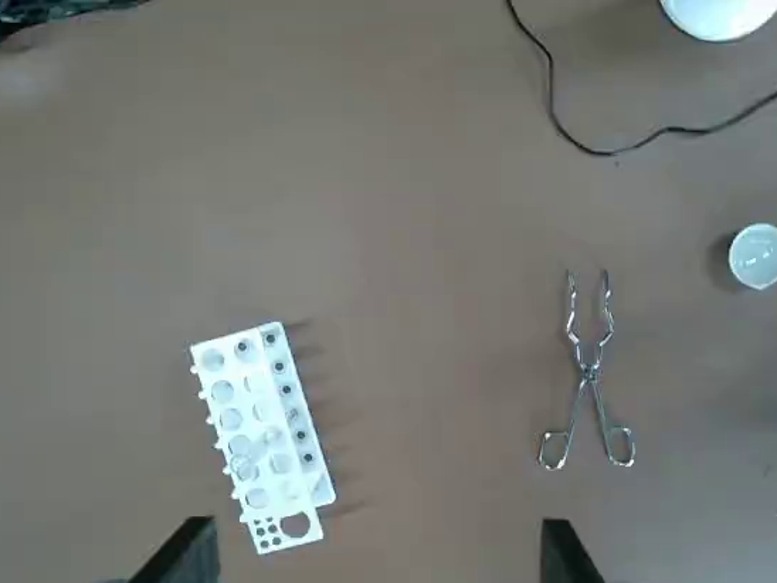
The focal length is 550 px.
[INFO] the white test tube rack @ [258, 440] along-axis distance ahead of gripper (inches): 14.8
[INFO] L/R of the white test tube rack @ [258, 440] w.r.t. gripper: left
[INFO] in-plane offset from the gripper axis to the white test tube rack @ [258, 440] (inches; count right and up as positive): [-5.9, -3.5]
